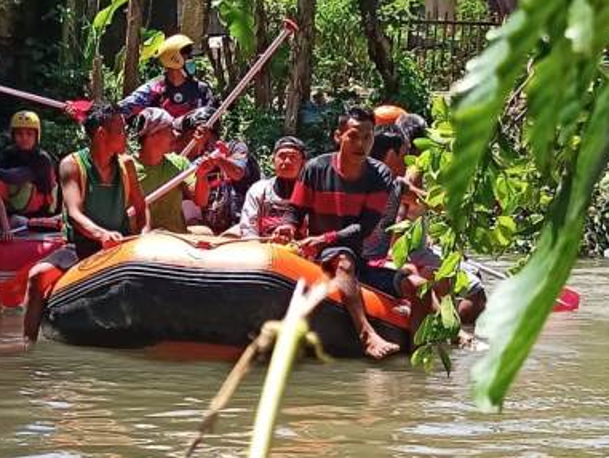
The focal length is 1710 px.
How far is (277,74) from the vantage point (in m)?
19.6

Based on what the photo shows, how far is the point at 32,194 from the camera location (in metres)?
12.2

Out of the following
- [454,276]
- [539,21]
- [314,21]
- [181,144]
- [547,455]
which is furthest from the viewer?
[314,21]

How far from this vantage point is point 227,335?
856 cm

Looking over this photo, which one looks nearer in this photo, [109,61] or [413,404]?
[413,404]

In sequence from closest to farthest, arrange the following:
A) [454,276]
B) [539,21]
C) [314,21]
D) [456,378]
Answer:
[539,21], [454,276], [456,378], [314,21]

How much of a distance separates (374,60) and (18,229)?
324 inches

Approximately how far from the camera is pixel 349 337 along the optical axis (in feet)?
28.3

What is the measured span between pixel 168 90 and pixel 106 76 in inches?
271

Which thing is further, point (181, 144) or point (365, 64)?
point (365, 64)

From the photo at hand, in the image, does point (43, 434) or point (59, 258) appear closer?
point (43, 434)

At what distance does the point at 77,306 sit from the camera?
877 centimetres

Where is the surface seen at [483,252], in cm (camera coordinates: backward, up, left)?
(-357, -5, -37)

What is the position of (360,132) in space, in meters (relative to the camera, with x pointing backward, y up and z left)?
(-8.48, 0.48, -0.28)

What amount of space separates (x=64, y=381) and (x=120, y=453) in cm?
173

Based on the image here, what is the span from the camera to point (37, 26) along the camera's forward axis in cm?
1944

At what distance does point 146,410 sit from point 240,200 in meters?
3.91

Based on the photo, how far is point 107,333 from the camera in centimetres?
873

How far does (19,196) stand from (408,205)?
4.08 meters

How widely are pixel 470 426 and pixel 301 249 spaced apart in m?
1.92

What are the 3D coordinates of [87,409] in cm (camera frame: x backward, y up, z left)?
(-719, -76, 92)

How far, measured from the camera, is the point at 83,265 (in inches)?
348

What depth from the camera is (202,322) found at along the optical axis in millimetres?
8521
